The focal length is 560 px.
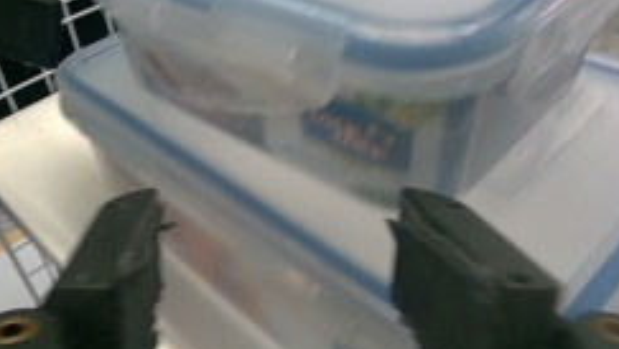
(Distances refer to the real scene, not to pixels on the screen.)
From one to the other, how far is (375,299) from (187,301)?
105 millimetres

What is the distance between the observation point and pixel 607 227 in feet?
0.459

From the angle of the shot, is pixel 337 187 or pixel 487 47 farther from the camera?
pixel 337 187

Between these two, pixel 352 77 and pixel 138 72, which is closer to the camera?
pixel 352 77

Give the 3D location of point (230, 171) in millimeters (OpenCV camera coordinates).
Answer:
(-22, -1, 150)

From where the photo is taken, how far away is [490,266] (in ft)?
0.248

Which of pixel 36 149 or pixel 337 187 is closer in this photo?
pixel 337 187

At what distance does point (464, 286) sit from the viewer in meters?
0.076

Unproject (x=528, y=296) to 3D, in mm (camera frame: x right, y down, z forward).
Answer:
(26, 15, 72)

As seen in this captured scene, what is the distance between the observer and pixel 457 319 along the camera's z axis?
0.078 metres

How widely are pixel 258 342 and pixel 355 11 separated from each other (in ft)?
0.371

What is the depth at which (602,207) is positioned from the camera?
14.5 cm

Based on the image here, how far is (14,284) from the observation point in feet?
1.521

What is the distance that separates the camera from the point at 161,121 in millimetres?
170

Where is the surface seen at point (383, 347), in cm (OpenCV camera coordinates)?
(1.7, 4.1, 13.1)

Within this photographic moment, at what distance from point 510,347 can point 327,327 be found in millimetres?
76

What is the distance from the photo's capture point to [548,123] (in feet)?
0.564

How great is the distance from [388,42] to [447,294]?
5.4 centimetres

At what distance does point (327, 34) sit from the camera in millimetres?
119

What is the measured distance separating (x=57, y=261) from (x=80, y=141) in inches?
3.27

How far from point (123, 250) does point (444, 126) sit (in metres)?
0.080

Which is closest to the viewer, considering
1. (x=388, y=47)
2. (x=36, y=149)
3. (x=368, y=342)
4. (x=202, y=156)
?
(x=388, y=47)

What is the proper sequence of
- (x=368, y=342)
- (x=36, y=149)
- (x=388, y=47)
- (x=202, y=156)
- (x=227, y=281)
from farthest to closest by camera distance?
1. (x=36, y=149)
2. (x=227, y=281)
3. (x=202, y=156)
4. (x=368, y=342)
5. (x=388, y=47)
